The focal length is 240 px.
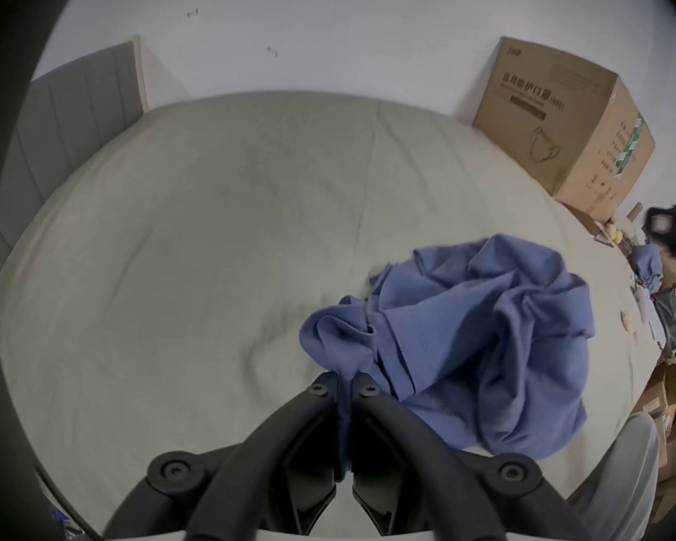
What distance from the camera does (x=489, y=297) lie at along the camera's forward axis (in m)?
0.148

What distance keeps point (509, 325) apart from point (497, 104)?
1.085m

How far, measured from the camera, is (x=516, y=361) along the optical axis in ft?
0.381

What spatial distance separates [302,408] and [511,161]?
35.92 inches

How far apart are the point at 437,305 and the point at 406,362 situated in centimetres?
4.3

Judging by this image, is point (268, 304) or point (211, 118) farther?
point (211, 118)

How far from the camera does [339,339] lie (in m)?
0.131

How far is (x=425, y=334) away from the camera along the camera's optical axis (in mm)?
139

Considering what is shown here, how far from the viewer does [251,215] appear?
27.0 cm

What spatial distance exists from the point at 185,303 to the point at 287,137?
377 millimetres

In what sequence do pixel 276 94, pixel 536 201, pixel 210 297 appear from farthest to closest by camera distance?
pixel 276 94
pixel 536 201
pixel 210 297

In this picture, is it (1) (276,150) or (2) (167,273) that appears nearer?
(2) (167,273)

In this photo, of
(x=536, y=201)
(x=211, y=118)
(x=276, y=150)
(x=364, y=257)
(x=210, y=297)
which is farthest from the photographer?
(x=211, y=118)

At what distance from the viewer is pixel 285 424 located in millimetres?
66

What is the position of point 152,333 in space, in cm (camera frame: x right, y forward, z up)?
(-16.8, 16.7, -5.6)

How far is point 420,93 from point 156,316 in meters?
1.132

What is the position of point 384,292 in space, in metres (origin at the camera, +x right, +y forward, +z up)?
(0.041, 0.206, -0.019)

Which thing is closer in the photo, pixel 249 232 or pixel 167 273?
pixel 167 273

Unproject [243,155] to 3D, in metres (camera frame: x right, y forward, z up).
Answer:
(-0.165, 0.362, 0.200)

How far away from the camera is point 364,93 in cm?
79.2

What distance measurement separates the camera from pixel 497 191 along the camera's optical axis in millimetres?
416

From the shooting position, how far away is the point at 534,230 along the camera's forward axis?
35.1cm

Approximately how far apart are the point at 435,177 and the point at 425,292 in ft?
0.922
